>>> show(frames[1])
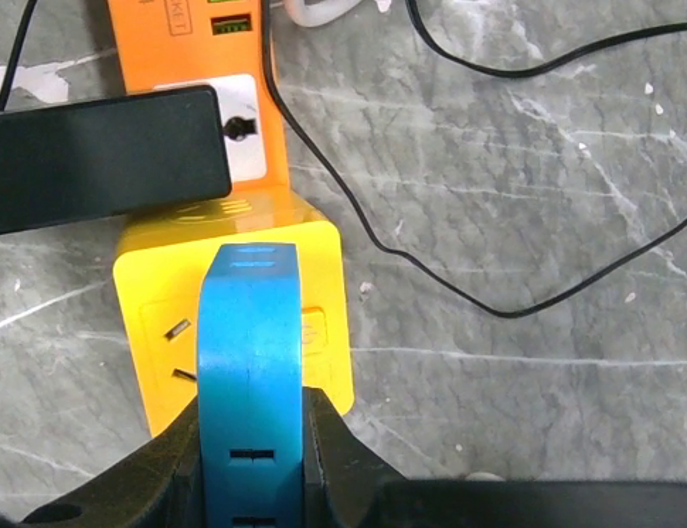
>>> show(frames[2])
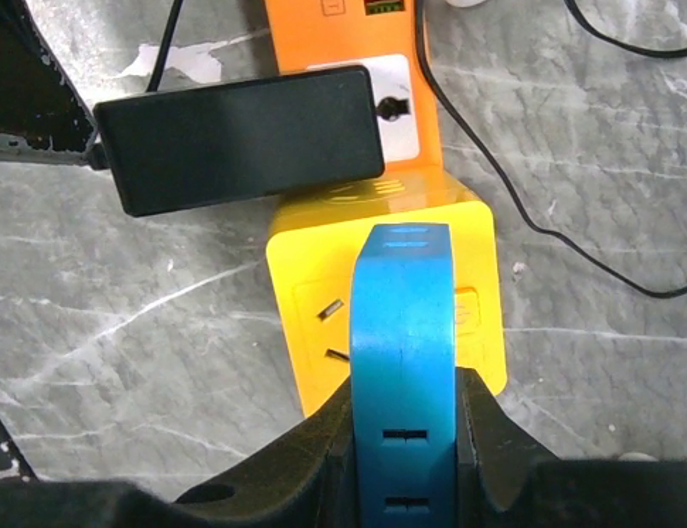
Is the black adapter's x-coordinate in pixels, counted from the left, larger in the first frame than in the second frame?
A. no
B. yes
A
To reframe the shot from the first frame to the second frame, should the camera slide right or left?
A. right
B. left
B
